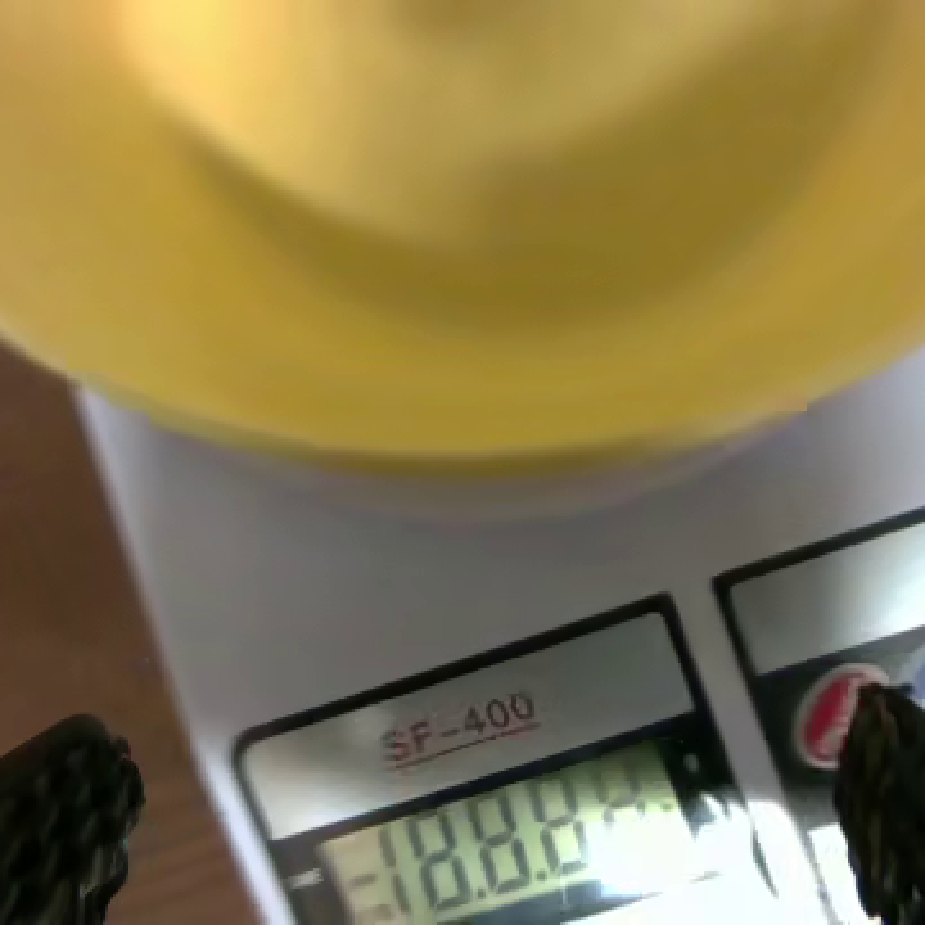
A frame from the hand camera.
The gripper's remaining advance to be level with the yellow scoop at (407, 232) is 1.2 in.
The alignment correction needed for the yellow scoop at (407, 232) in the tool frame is 0.3 in to the left and 2.1 in up.
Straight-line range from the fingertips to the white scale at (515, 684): 0.8 in.
